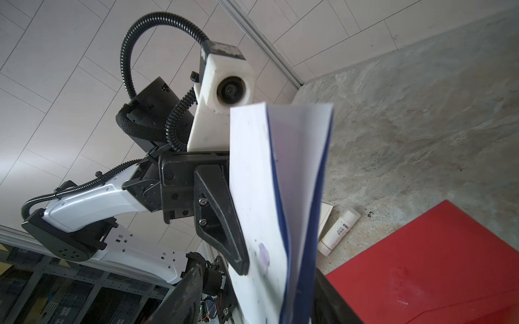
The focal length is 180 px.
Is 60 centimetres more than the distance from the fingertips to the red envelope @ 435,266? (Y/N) Y.
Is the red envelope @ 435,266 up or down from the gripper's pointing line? Down.
